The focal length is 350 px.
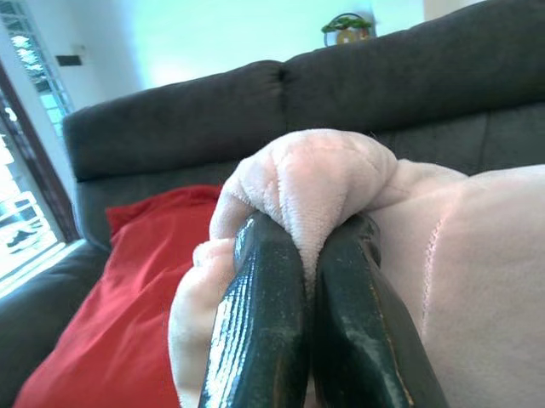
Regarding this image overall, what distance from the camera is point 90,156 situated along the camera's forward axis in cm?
95.2

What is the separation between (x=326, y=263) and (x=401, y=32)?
813 mm

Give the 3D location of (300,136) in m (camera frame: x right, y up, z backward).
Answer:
(0.007, 0.018, -0.094)

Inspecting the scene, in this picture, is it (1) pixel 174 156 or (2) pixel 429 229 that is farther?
(1) pixel 174 156

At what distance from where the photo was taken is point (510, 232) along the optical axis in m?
0.087

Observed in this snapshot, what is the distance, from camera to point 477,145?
0.708 m

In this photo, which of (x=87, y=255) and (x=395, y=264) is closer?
(x=395, y=264)

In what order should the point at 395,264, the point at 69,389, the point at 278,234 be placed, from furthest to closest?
the point at 69,389
the point at 395,264
the point at 278,234

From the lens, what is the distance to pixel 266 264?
6.3cm

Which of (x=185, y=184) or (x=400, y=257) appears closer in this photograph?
(x=400, y=257)

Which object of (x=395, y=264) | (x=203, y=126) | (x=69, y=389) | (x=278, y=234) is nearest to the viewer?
(x=278, y=234)

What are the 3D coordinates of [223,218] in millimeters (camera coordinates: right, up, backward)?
(-16, -5, -108)

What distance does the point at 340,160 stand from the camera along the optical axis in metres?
0.086

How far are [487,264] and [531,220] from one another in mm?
15

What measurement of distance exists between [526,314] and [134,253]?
83.1 cm

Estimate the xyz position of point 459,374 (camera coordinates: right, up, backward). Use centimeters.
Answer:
(4.1, -3.9, -7.7)

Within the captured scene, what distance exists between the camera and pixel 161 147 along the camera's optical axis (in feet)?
2.920

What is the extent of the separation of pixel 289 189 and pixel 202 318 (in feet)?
0.159

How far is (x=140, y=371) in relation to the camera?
0.501 meters

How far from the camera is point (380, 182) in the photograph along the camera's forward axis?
98 millimetres

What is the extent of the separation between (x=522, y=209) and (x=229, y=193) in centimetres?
8.0

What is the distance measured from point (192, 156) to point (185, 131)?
6.6 centimetres
